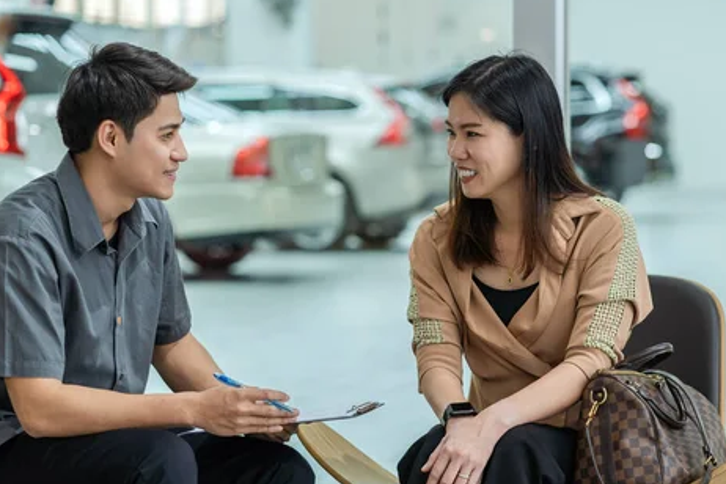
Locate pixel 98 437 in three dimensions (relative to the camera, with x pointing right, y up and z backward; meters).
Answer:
(-0.45, -0.33, -3.92)

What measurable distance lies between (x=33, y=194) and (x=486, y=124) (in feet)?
2.80

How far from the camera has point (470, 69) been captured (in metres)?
4.31

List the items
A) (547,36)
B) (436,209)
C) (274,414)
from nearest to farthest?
(274,414)
(436,209)
(547,36)

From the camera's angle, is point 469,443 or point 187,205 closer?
point 469,443

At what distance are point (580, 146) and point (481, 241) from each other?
1.61 m

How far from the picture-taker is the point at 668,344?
4.11m

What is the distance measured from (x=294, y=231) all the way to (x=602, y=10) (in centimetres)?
115

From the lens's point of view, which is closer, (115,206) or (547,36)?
(115,206)

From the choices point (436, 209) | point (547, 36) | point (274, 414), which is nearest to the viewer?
point (274, 414)

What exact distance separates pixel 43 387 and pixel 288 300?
2.65m

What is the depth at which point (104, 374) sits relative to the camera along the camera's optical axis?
410 centimetres

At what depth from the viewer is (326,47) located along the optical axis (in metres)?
6.14

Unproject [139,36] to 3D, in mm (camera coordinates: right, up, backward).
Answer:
(-635, 582, -6503)

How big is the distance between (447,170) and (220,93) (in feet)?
2.27

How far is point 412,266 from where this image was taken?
4.49 metres

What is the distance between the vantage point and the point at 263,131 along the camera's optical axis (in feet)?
20.9

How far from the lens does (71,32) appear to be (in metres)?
6.59

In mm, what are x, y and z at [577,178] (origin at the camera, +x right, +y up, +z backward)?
(412, 122, -4389)

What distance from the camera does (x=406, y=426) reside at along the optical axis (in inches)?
246

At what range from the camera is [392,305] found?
20.8ft

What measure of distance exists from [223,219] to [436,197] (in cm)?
64

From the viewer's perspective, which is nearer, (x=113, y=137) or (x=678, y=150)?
(x=113, y=137)
